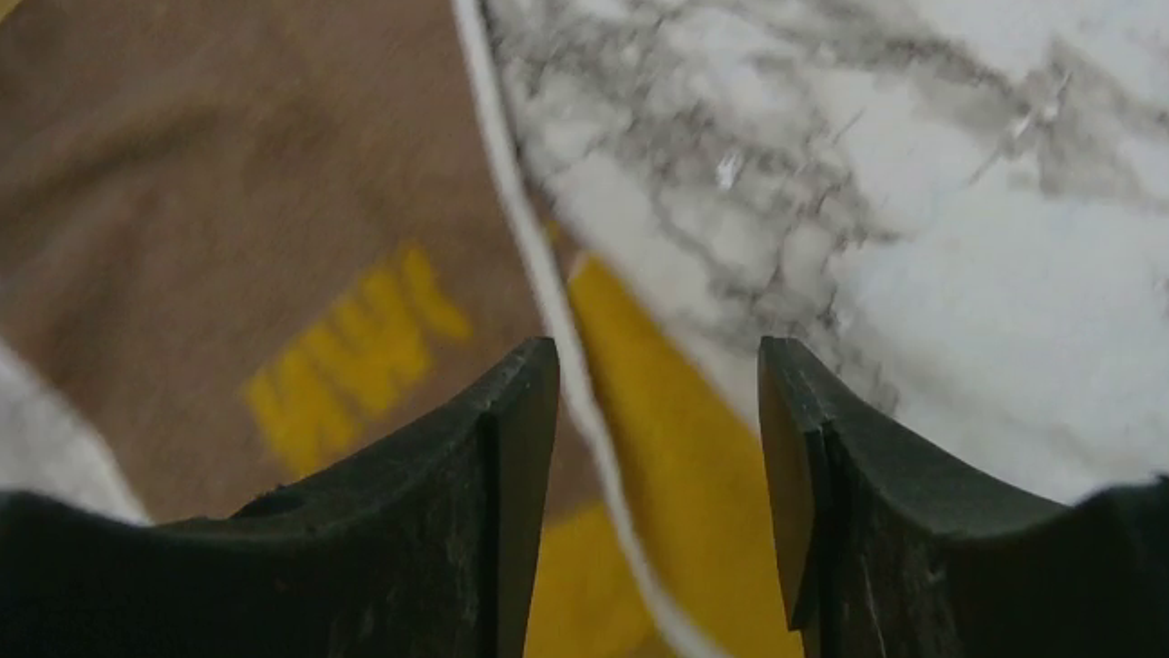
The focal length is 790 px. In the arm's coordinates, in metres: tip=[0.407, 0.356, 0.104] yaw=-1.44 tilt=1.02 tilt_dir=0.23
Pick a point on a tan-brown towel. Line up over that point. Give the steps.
Tan-brown towel: at (208, 181)
Going straight down, the gripper lands at: (717, 355)
Offset right in the picture ~ -0.174 m
Offset up in the picture ~ 0.061 m
Picture right, in the arm's axes = (cos(yaw), sin(yaw)) = (cos(-1.44), sin(-1.44)) = (0.130, -0.991)
Picture up, in the arm's axes = (-sin(yaw), cos(yaw)) = (0.991, 0.130)
Move = offset right * picture right + offset up * picture up = -0.174 * (0.130, -0.991) + 0.061 * (0.991, 0.130) = (0.038, 0.180) m
New position = tip + move = (0.407, 0.356) + (0.038, 0.180) = (0.445, 0.536) m
Distance to move = sqrt(0.038**2 + 0.180**2) = 0.184 m
Lined up before moving (within 0.02 m)? 0.184 >= 0.02, so no
